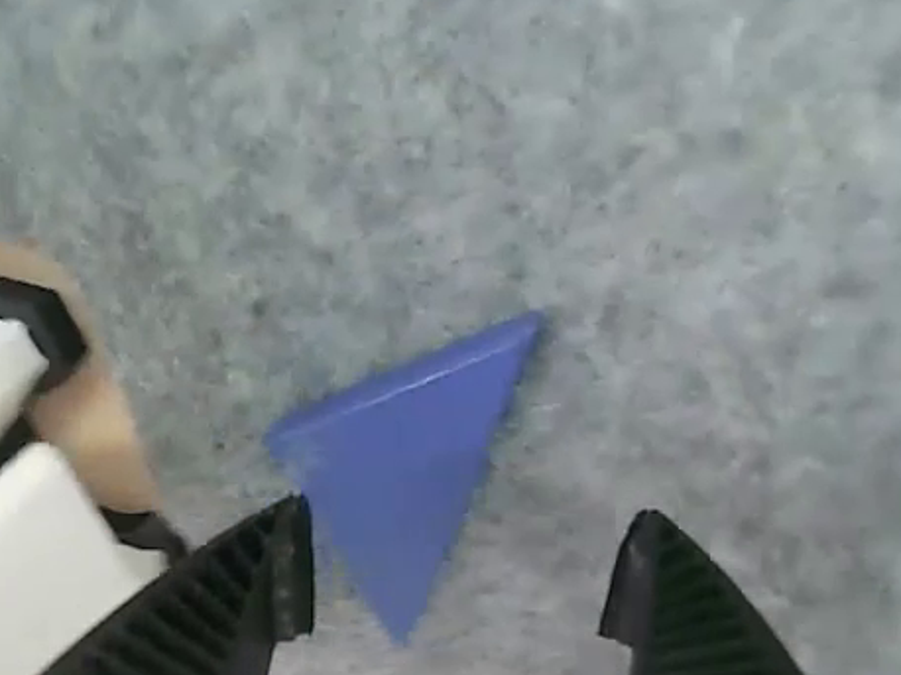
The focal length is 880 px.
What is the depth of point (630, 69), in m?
0.111
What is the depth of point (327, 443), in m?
0.144
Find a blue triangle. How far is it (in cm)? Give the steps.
Position in the image: (388, 457)
Edges: (304, 407), (478, 482)
Size in the image = √((478 − 304)² + (482 − 407)²) = 189 px
Real size ≈ 3.1 cm
Depth = focal length × real size / size in the image = 880 × 3.1 / 189 = 14.4 cm
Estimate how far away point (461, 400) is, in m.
0.134
